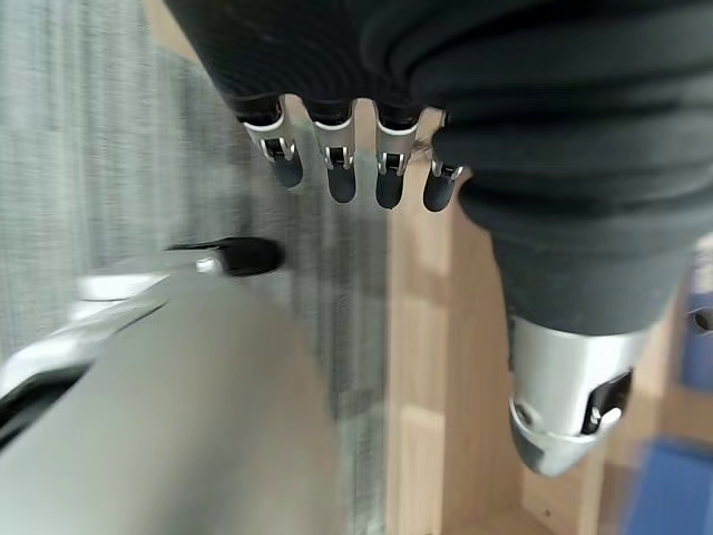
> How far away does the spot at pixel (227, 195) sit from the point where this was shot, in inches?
Estimated at 24 inches.
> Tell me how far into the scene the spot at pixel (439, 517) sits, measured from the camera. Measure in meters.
The depth is 0.78 meters.
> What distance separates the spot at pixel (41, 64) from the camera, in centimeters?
It's about 49 centimeters away.
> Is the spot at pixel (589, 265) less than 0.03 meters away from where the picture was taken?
No
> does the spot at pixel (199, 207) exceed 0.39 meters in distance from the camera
Yes
